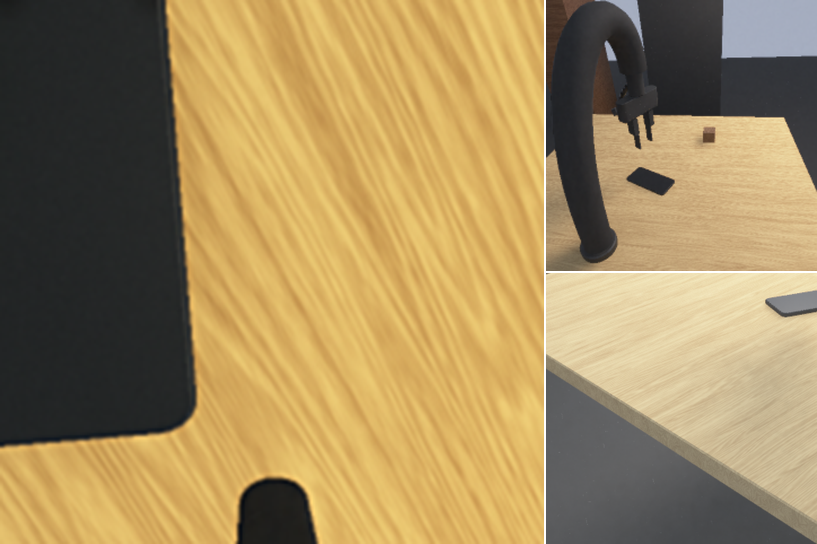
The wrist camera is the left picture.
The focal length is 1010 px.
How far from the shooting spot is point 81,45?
0.704ft

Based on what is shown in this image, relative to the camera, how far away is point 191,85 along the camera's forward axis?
23.2 cm

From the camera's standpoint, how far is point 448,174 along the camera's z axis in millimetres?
253

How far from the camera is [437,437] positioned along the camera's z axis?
29.2 centimetres
